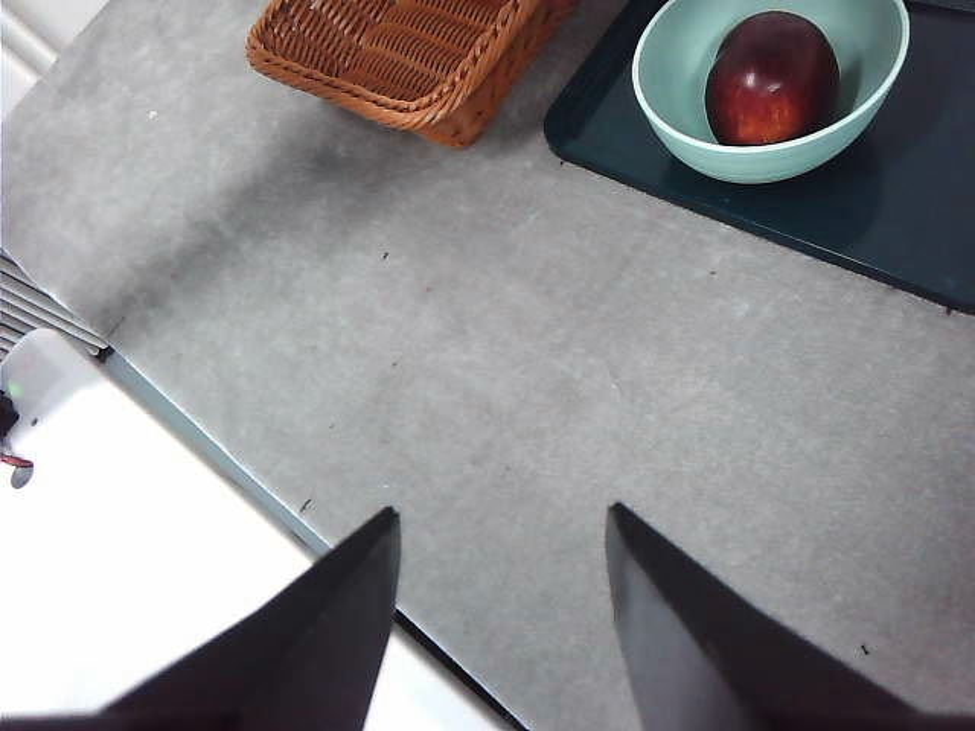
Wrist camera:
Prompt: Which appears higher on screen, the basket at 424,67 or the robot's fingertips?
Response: The basket at 424,67 is higher in the picture.

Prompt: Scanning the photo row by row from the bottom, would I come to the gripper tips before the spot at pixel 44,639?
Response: No.

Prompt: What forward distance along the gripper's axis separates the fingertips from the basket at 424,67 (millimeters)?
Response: Still 404 millimeters.

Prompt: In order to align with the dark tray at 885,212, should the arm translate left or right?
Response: Right!

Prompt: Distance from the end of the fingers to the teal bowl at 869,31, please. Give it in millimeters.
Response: I'd put it at 322 millimeters.

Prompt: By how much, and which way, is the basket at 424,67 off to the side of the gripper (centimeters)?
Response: Should be 5.1 centimeters left.

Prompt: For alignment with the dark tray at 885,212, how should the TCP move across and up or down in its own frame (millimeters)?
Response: You'd move 182 millimeters right and 21 millimeters up.

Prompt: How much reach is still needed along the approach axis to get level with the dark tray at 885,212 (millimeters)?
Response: The dark tray at 885,212 is 225 millimeters ahead.

